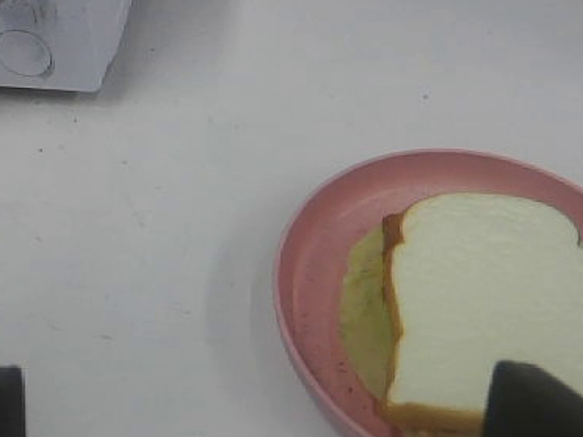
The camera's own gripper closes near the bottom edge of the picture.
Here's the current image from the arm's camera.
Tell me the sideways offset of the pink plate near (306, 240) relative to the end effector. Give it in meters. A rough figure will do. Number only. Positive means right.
+0.04
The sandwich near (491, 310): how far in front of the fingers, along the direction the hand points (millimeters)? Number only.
228
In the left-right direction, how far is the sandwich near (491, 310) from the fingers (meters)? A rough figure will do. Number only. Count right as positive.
+0.12
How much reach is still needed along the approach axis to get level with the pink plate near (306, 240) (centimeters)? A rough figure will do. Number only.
31
